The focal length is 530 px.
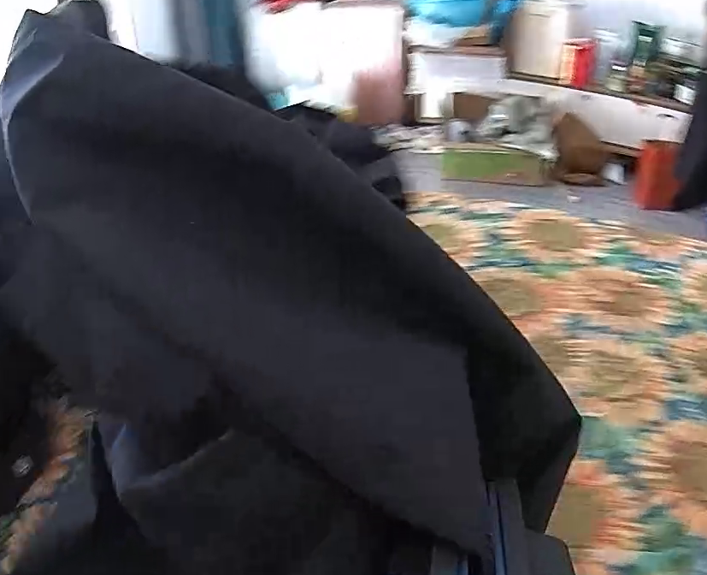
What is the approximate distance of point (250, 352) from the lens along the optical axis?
10.3 centimetres

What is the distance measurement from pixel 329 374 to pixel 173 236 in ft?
0.143

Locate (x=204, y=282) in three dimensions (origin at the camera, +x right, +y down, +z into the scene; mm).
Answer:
(-31, -1, 106)

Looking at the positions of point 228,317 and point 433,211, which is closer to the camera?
point 228,317

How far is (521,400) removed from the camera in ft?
0.380

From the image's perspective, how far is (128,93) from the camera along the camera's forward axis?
0.103m

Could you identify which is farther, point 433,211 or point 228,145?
point 433,211

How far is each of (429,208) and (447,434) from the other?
345 millimetres

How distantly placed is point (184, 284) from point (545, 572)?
87mm

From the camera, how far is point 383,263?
0.361 ft

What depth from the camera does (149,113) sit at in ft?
0.339

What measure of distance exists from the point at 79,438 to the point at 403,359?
0.250m

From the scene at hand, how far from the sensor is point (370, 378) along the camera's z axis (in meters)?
0.103

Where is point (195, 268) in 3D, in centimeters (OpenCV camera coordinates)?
(-3.3, -0.4, 10.7)

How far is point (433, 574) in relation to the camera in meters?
0.079

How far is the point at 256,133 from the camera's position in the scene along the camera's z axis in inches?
4.22

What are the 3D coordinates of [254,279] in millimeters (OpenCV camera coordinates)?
(-20, -2, 108)

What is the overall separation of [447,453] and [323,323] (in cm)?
3.5

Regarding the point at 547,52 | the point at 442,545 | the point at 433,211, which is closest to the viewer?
the point at 442,545

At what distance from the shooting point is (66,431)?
10.97 inches

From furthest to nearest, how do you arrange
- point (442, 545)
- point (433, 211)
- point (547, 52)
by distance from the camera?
point (547, 52), point (433, 211), point (442, 545)

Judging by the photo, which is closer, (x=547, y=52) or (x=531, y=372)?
(x=531, y=372)

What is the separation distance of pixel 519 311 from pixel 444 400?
0.753 feet
